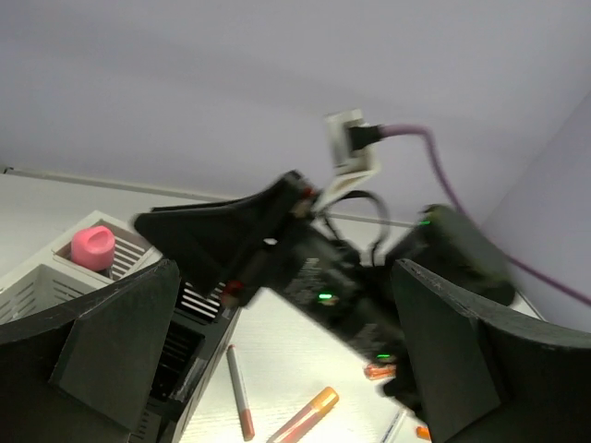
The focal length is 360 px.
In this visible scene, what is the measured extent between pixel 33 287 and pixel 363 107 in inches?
24.91

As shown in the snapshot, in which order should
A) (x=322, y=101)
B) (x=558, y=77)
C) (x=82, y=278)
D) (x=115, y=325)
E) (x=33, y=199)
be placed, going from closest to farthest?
(x=115, y=325) < (x=82, y=278) < (x=33, y=199) < (x=322, y=101) < (x=558, y=77)

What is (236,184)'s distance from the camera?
0.795 m

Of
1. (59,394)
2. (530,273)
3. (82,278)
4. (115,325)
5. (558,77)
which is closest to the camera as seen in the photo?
(59,394)

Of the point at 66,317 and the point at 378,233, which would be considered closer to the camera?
the point at 66,317

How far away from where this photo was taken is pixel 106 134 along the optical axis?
66.6 cm

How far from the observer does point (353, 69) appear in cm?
68.9

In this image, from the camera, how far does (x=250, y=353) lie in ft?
1.673

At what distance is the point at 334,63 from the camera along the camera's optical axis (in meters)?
0.674

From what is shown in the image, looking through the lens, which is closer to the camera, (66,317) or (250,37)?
(66,317)

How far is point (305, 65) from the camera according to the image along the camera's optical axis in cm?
66.4

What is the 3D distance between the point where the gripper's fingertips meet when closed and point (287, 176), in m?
0.085

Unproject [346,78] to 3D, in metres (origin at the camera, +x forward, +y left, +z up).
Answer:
(0.697, -0.094, 0.286)

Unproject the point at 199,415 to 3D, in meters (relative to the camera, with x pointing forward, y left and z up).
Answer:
(0.424, 0.116, -0.224)

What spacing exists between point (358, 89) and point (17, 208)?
635 millimetres

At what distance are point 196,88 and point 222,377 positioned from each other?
0.490 metres

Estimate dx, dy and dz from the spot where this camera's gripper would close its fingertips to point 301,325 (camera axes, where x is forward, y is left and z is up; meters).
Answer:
(0.430, -0.011, -0.142)

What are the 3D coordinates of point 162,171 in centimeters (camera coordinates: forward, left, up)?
(73.8, 27.9, 11.4)

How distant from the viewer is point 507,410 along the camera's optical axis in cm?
7.0

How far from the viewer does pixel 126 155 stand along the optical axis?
0.700 metres

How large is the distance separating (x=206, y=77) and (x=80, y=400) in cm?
64.5

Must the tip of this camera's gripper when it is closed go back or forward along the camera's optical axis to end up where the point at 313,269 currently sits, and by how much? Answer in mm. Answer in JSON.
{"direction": "forward", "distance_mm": 85}

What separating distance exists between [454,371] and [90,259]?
0.380 meters

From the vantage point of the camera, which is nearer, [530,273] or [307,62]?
[307,62]

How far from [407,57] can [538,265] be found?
0.607 metres

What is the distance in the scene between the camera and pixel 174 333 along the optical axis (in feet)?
1.214

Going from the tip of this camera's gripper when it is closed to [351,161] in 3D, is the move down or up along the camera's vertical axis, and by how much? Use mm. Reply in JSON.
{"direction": "up", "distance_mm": 57}
